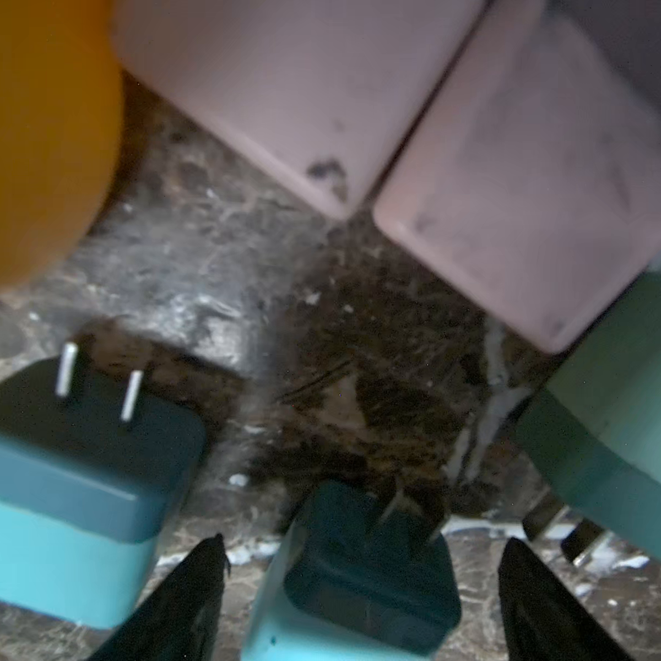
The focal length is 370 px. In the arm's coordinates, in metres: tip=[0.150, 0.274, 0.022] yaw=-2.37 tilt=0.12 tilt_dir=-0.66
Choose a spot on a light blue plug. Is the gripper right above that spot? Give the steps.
Light blue plug: at (351, 585)
Going straight down, the gripper lands at: (361, 546)
Offset right in the picture ≈ -0.002 m
Offset up in the picture ≈ 0.004 m
Picture right, in the arm's axes = (cos(yaw), sin(yaw)) = (cos(-2.37), sin(-2.37)) = (-0.717, -0.697)
Picture up, in the arm's axes = (-sin(yaw), cos(yaw)) = (0.697, -0.717)
Move = offset right × picture right + offset up × picture up = -0.002 × (-0.717, -0.697) + 0.004 × (0.697, -0.717) = (0.004, -0.001) m
Goal = tip + move = (0.150, 0.274) + (0.004, -0.001) = (0.154, 0.273) m
Length of the move = √(0.004² + (-0.001)²) = 0.004 m
Lined up (within 0.02 m)? 0.004 < 0.02, so yes
